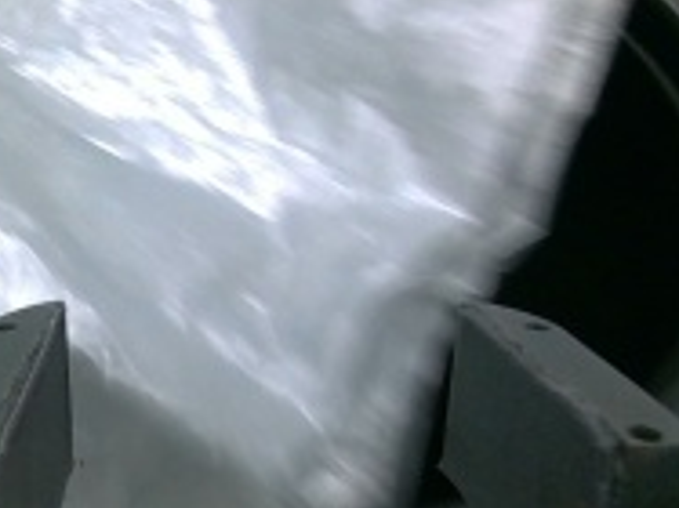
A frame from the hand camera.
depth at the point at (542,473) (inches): 3.4
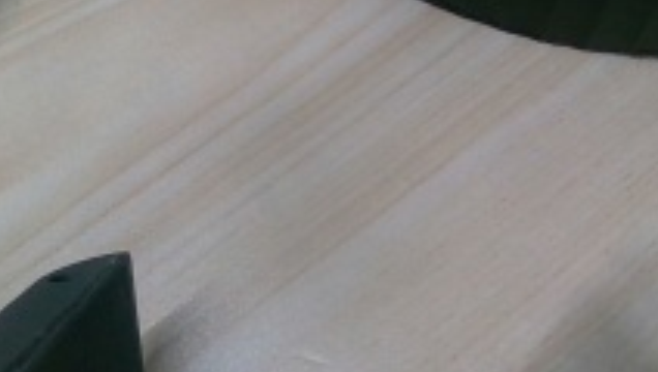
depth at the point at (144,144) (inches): 5.0
